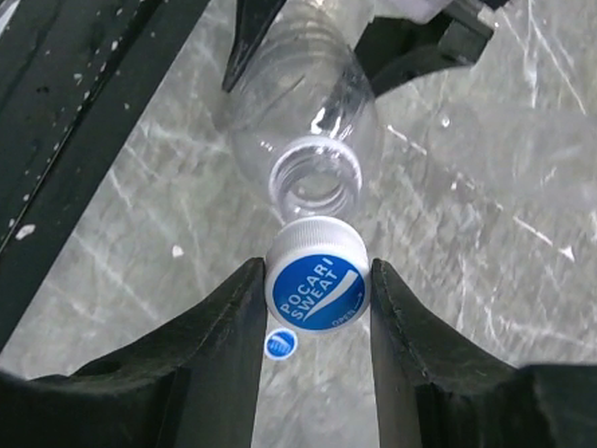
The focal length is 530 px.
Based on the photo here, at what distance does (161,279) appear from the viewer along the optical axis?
0.418 metres

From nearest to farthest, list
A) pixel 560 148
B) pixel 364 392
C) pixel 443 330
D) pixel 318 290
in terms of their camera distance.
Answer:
pixel 443 330 < pixel 318 290 < pixel 560 148 < pixel 364 392

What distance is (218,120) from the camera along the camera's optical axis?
0.394 m

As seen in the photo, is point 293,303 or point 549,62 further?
point 549,62

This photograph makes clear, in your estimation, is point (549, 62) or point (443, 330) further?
point (549, 62)

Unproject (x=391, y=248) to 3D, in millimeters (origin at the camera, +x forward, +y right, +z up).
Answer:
(464, 82, -22)

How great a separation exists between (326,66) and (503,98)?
0.993 feet

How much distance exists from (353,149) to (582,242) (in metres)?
0.432

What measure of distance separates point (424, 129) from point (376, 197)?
0.071m

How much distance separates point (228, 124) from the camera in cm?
39.7

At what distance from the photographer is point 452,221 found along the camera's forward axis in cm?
47.4

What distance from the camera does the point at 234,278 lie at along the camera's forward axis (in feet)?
0.420

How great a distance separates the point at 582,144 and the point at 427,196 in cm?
17.8

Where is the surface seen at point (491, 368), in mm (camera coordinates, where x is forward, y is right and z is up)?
(74, 27, -20)

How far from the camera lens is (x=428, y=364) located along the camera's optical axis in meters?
0.076

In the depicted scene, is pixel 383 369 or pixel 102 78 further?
pixel 102 78

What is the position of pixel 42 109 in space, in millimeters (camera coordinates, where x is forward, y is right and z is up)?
(362, -171, 77)

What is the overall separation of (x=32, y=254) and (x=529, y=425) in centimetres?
41.4

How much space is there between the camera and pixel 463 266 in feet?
1.609

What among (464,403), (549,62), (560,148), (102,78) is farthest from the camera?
(549,62)

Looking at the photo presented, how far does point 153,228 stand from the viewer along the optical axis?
0.405 metres

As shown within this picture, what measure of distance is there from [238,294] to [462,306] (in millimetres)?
429

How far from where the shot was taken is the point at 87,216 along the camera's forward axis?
15.38 inches
